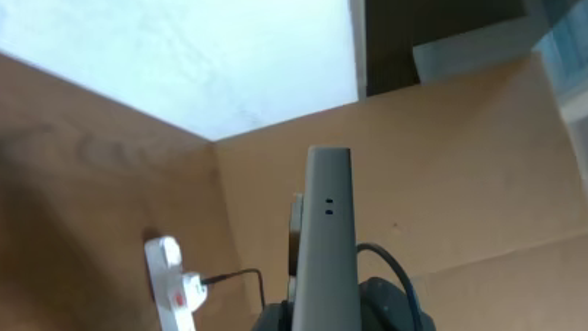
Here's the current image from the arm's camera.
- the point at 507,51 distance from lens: 105.6 cm
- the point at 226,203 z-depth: 111.9 cm
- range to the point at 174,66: 60.1 cm
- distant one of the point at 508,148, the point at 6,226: The point at 508,148
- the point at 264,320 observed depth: 8.4 cm
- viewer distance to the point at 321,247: 9.2 cm
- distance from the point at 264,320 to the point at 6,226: 43.6 cm
